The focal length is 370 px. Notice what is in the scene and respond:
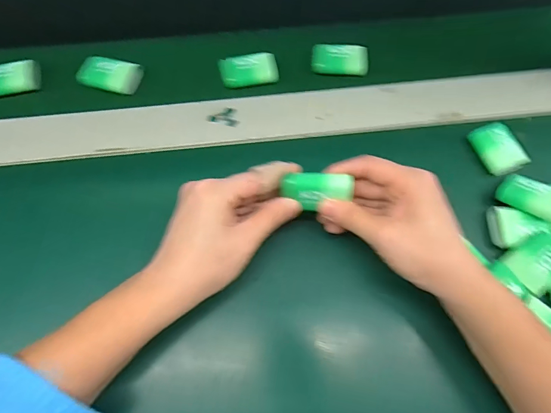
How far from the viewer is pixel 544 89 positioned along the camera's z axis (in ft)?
1.250

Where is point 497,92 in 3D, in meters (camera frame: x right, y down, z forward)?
(0.231, -0.119, 0.385)

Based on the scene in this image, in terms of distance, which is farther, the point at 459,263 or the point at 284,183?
the point at 284,183

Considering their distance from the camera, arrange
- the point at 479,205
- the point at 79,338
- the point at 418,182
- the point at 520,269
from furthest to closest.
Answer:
1. the point at 479,205
2. the point at 520,269
3. the point at 418,182
4. the point at 79,338

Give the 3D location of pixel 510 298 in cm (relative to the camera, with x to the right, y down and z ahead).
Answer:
(15.5, 6.1, 24.9)

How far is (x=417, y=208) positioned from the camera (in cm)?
25.4

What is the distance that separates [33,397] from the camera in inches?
8.66

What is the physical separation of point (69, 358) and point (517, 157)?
1.272 feet

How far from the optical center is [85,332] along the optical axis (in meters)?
0.235

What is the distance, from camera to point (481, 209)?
347mm

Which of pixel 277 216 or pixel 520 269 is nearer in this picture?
pixel 277 216

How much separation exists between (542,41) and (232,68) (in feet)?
1.095

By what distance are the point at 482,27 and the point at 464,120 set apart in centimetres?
15.2

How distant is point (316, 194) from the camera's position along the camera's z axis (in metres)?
0.284

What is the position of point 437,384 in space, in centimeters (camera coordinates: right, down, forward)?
(12.5, 13.6, 29.2)

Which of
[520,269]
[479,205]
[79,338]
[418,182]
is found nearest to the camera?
[79,338]

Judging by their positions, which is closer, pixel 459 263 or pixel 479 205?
pixel 459 263

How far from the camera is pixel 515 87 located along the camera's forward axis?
38.9 centimetres

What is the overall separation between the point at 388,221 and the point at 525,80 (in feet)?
0.906

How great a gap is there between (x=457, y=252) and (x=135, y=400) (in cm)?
25.4

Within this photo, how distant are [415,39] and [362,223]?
32.7 centimetres

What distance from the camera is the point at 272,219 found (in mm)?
271

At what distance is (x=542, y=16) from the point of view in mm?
390
